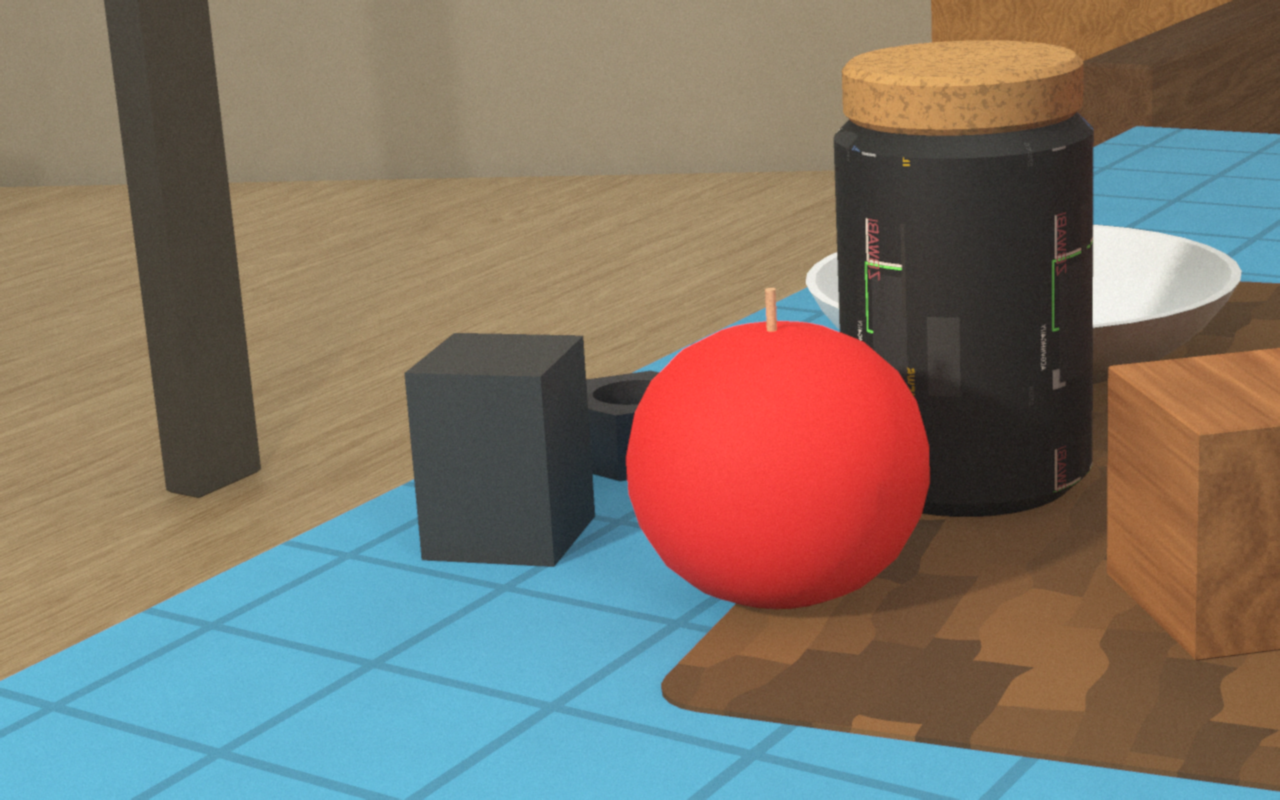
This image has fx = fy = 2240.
Which is nearer in depth, the surface at <832, 104> or the block at <501, 448>?
Answer:
It looks like the block at <501, 448> is nearer.
Which of the surface at <589, 361> or the jar at <974, 259> is the shorter distance from the camera?
Answer:
the jar at <974, 259>
Please tell me the depth of the surface at <872, 401> as seen from the camera.
Answer:
Looks like 0.525 m.
Is the distance from the camera to the surface at <237, 169> smaller than the distance from the camera to the surface at <933, 78>?
Answer:
No
Which one is closer up, the surface at <369, 69> or the surface at <532, 514>?
Answer:
Pretty sure it's the surface at <532, 514>.
Please estimate how far the jar at <974, 259> lies from the block at <501, 448>.
Answer:
Approximately 0.132 m.
